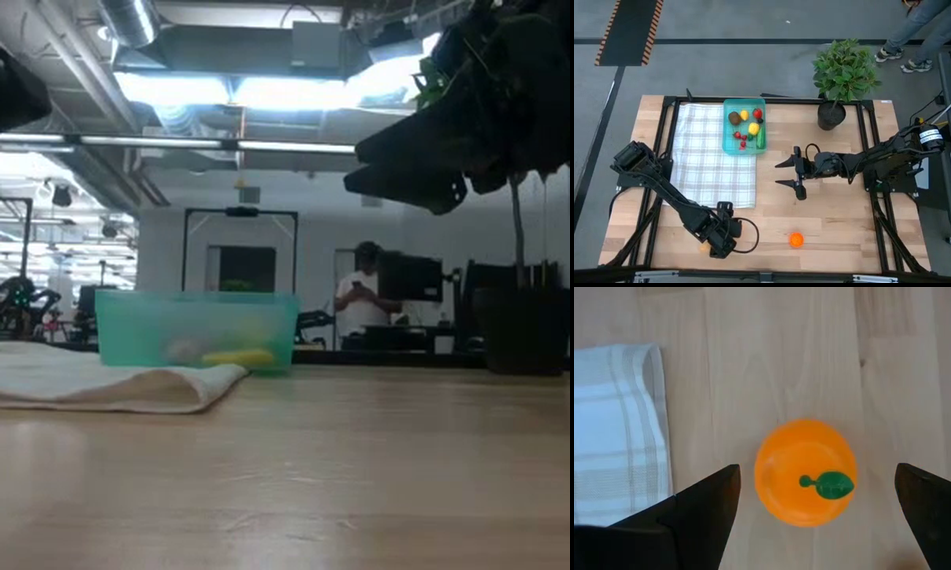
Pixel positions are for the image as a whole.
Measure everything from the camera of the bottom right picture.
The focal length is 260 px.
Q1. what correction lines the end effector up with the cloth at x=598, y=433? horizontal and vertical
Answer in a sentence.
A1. Shift it 12.6 centimetres left and 0.2 centimetres up.

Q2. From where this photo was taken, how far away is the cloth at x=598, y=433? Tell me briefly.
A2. Looks like 15.3 centimetres.

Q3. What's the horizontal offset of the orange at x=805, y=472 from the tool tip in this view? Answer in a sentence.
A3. It's 0.3 centimetres left.

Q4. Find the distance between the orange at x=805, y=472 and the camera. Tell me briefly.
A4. Looks like 10.8 centimetres.

